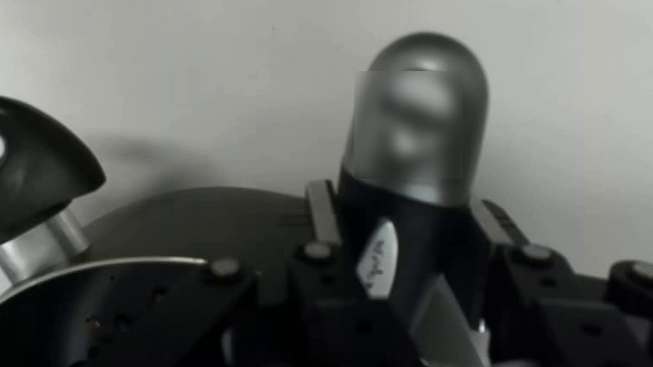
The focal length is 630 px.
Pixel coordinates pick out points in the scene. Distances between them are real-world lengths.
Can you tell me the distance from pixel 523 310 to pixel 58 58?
0.269m

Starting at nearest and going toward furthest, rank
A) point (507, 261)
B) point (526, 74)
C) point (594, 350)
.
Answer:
1. point (594, 350)
2. point (507, 261)
3. point (526, 74)

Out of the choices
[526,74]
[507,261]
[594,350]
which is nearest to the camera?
[594,350]

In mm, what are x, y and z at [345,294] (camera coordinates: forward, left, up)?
(112, -3, -19)

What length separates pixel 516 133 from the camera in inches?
11.76

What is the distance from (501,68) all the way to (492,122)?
25mm

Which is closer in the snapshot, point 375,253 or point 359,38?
point 375,253

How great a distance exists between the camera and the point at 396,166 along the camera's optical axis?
0.147m

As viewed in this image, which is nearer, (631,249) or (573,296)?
(573,296)

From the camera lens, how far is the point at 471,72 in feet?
0.472

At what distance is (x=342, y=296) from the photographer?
11.0 centimetres

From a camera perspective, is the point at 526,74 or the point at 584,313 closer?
the point at 584,313

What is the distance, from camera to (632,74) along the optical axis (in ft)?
0.938

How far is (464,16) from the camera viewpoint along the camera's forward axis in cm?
28.4

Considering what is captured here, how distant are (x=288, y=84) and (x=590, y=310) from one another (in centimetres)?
21.3

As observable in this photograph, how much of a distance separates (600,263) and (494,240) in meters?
0.199

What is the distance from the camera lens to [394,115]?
0.146 metres

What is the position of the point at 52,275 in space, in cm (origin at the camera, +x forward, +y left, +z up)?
(22.0, 9.9, -3.3)

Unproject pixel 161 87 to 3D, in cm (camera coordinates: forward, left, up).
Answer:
(30.8, 8.3, 4.8)

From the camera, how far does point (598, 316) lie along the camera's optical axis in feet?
0.351

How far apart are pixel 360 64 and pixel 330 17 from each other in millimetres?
26

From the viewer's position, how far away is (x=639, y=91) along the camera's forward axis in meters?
0.288

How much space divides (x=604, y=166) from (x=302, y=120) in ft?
0.460
